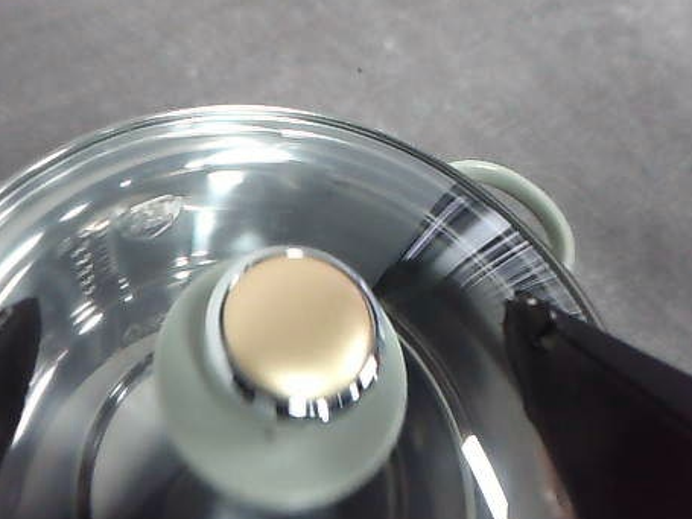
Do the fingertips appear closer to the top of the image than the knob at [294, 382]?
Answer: Yes
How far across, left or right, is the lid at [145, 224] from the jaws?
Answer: Left 2.1 in
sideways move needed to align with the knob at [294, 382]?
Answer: Right 0.2 in
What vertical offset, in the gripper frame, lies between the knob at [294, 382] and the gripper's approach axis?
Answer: Down 1.4 in
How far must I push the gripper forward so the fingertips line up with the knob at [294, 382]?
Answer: Approximately 1.1 in
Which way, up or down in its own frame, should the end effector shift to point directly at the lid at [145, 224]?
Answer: Down
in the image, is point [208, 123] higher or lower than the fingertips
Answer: Higher
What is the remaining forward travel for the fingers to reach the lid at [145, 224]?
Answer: Approximately 5.6 in
